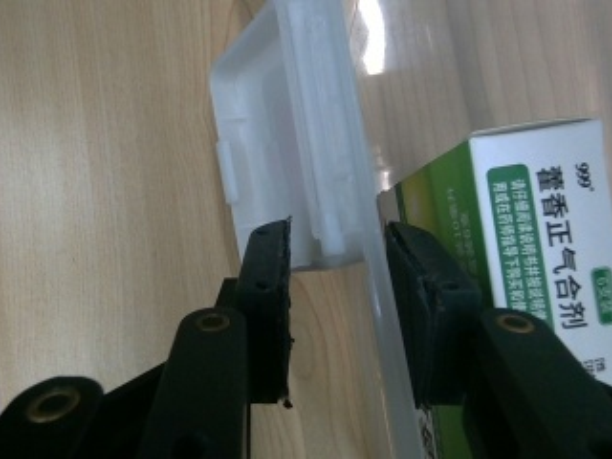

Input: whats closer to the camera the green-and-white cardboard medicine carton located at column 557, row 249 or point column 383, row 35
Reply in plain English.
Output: That's the green-and-white cardboard medicine carton located at column 557, row 249.
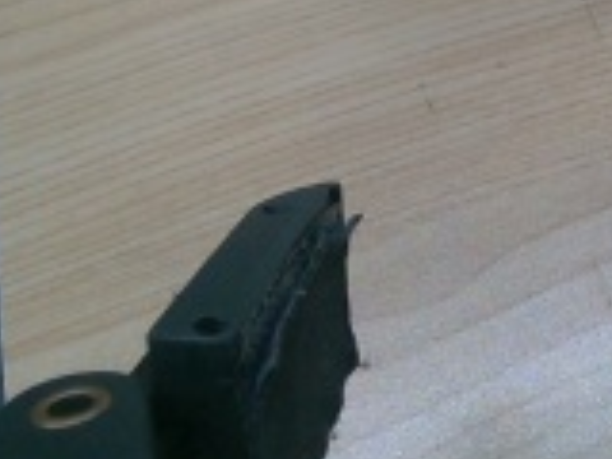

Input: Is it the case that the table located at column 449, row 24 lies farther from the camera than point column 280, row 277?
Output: yes
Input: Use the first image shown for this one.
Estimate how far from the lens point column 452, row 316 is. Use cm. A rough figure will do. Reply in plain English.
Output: It's roughly 7 cm from the lens.
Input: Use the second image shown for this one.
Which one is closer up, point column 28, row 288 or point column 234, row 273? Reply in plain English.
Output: Point column 234, row 273, I think.
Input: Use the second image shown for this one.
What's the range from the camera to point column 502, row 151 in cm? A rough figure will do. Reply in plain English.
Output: Maybe 18 cm.
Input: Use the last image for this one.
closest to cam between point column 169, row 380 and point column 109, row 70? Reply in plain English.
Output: Point column 169, row 380, it seems.
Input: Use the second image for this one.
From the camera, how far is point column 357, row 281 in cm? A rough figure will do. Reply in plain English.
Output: Roughly 18 cm from the viewpoint.
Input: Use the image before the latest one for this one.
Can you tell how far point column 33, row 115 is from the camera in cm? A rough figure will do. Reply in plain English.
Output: About 18 cm from the camera.
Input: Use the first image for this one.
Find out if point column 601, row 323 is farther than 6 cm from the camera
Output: yes
